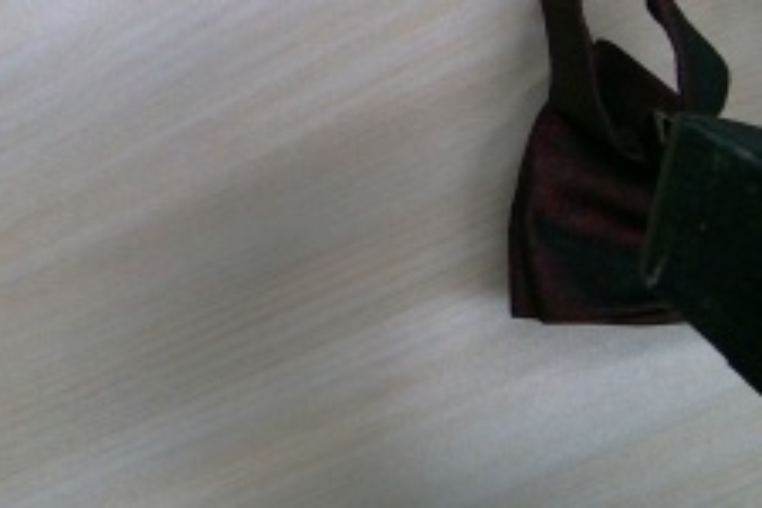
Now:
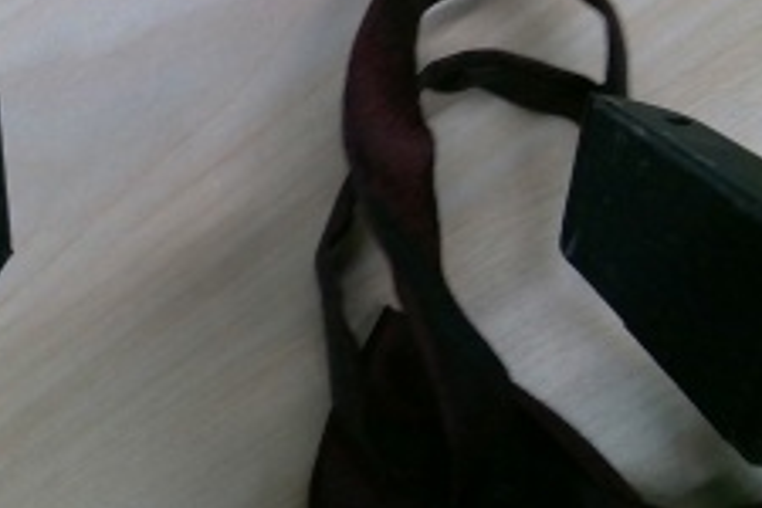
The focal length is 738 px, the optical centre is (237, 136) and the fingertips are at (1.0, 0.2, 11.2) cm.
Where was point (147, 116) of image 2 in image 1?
out of view
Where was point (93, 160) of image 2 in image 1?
out of view
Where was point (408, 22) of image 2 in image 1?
out of view
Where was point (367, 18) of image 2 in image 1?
out of view
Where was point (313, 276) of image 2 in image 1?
[530, 10]
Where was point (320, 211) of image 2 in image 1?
out of view
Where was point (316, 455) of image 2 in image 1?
[523, 155]
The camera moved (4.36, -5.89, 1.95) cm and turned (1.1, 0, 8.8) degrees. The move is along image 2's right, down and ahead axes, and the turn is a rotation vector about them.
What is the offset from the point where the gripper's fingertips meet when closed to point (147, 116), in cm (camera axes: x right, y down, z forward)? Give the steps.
Same point in image 1: out of view, so can't triangulate
Estimated depth: about 14.5 cm
Right of the camera = (x - centre x) * depth / focal length = (147 - 237) * 14.5 / 738 = -1.8 cm
Down from the camera = (y - centre y) * depth / focal length = (116 - 136) * 14.5 / 738 = -0.4 cm
From the fingertips = (right, down, depth) - fingertips = (-1.8, -0.4, 14.5) - (1.0, 0.2, 11.2) = (-2.8, -0.6, 3.3) cm
Is that point where the fingertips would close? no
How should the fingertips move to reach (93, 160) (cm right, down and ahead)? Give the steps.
Same point in image 1: out of view, so can't triangulate
Estimated depth: about 14.4 cm
Right of the camera = (x - centre x) * depth / focal length = (93 - 237) * 14.4 / 738 = -2.8 cm
Down from the camera = (y - centre y) * depth / focal length = (160 - 136) * 14.4 / 738 = 0.5 cm
From the fingertips = (right, down, depth) - fingertips = (-2.8, 0.5, 14.4) - (1.0, 0.2, 11.2) = (-3.8, 0.3, 3.2) cm
Is that point where the fingertips would close? no
